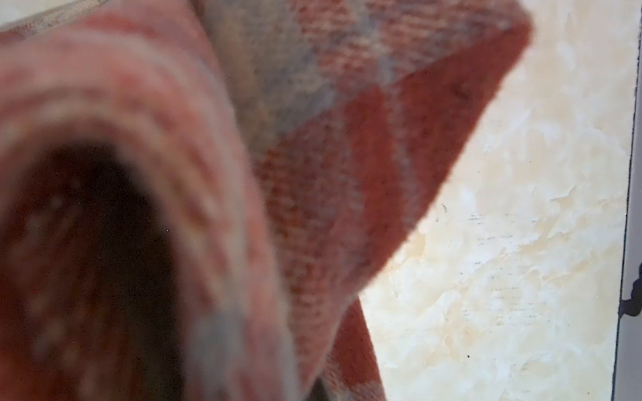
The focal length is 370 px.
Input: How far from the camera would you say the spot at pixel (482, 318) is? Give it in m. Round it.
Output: 0.33
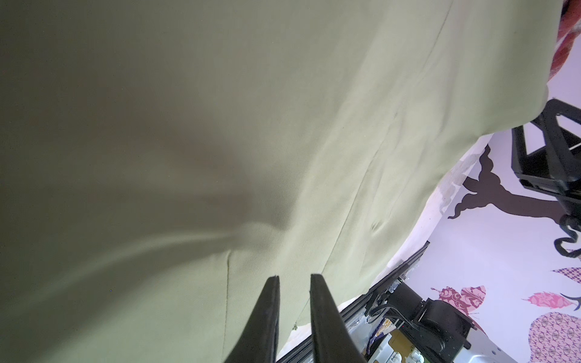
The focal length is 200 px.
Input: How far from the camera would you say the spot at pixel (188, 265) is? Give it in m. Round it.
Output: 0.09
